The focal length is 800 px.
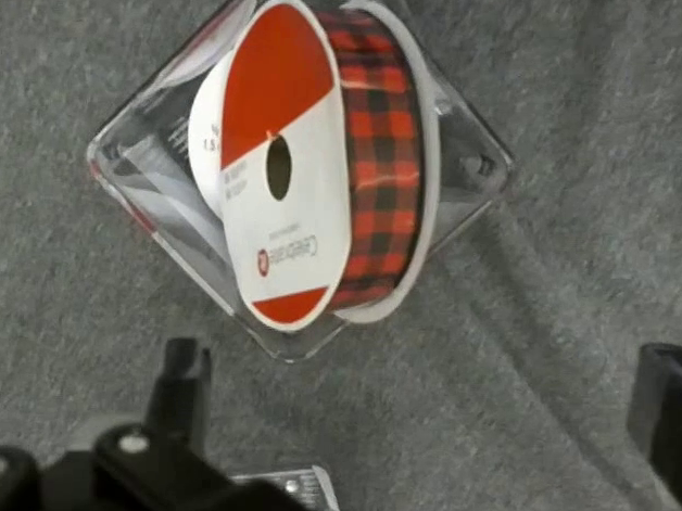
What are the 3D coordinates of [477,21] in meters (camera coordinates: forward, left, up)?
(0.313, -0.051, 0.089)

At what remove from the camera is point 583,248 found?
0.337 metres

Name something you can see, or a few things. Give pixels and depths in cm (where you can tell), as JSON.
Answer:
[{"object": "red ribbon tape", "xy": [324, 162], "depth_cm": 20.9}, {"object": "clear box", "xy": [138, 169]}]

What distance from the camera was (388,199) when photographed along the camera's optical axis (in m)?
0.205

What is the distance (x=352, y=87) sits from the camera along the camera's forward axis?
0.666ft

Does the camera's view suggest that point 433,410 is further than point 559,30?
Yes

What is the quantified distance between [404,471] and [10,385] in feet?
0.591

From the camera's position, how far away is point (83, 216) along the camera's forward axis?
0.324 meters

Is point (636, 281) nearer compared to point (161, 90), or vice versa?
point (161, 90)

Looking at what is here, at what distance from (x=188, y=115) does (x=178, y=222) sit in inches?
1.89

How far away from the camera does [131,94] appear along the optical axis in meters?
0.285

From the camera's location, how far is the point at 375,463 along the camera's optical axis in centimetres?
35.8

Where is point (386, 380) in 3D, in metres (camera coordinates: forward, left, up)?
(0.348, -0.019, -0.055)

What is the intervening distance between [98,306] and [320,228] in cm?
15.8

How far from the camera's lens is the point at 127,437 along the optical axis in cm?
11.2

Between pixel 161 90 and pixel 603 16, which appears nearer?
pixel 161 90

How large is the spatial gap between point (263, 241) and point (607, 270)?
16.3 cm

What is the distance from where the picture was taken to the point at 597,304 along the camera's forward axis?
0.344 m
